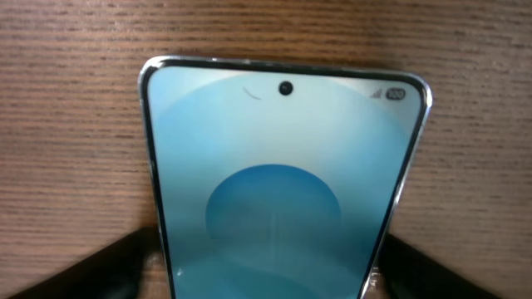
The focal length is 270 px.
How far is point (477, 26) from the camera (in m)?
0.067
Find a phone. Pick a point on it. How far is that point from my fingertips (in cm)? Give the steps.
Where the fingertips would meet: at (264, 245), depth ≈ 9.5 cm
Phone: at (283, 139), depth ≈ 6.8 cm
Ahead = object depth - fingertip depth = 6.8 - 9.5 = -2.7 cm
Right of the fingertips ≈ 0.5 cm
Down from the fingertips ≈ -3.6 cm
Total distance = √(ahead² + right² + down²) = √((-2.7)² + 0.5² + (-3.6)²) = 4.5 cm
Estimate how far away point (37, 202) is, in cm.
9.0
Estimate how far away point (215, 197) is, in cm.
7.6
